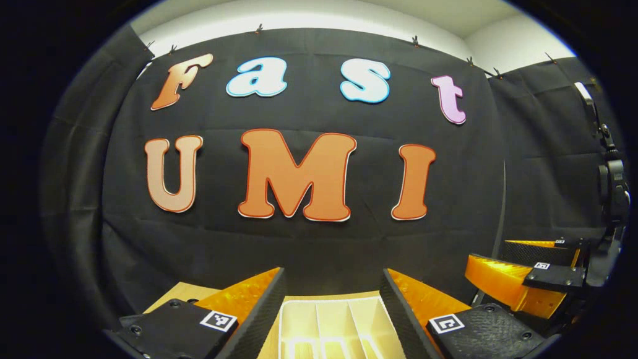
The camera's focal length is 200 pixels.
Say the depth of point 372,254. Give it in centimeters. Digits only.
=> 68.4
point 383,96 further than 200 cm from cam
(yes/no)
=> No.
What distance is point 379,82 from the camera at, in centimeters? Digits only.
=> 66.1
How far into the scene is point 333,155, counting from the camera, in centimeters? Digits only.
=> 65.0
Not the pixel distance, the real one: how far is point 314,217 from point 372,254, in centimeters? Digits only.
=> 28.4
How far away does point 314,217 sit from the point where this was shot, in centimeters? Digits only.
=> 64.8
From where this photo was taken, how far away is point 322,159, in centimeters? Digits only.
=> 64.7
